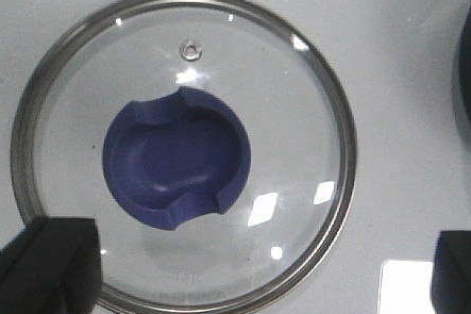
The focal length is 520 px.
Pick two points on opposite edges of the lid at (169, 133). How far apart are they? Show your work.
Real size ≈ 17.4 cm
Opposite edges: (73, 28), (301, 278)
Size in pixels = √((301 - 73)² + (278 - 28)²) = 338 px
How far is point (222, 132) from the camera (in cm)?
22.0
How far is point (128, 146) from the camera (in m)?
0.216
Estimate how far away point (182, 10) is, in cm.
27.3
